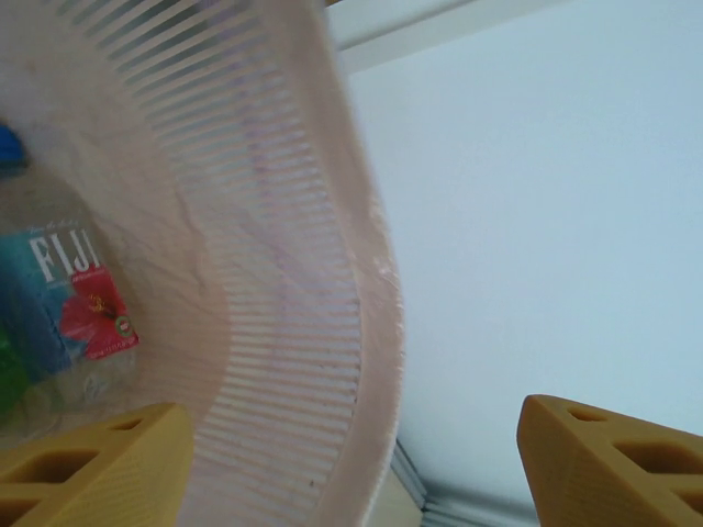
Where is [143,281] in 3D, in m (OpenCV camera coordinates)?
(-0.129, 0.013, 0.269)

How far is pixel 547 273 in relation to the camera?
49.4 centimetres

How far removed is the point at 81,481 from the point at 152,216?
0.198 metres

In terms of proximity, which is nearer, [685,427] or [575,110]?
[575,110]

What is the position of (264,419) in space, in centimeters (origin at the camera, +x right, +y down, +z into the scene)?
(-4.1, 7.8, 21.0)

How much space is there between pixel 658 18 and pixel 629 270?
0.798 feet

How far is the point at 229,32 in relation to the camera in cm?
15.7

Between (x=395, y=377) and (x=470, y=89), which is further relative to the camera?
(x=470, y=89)

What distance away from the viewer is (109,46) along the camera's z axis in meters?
0.177

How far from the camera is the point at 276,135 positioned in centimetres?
17.9

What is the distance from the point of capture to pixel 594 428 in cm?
7.3

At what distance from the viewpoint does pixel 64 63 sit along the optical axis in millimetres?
190

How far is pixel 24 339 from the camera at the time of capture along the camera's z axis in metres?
0.229

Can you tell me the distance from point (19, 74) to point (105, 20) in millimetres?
69

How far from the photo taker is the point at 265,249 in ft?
0.703

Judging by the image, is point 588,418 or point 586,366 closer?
point 588,418

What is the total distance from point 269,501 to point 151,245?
0.156 m
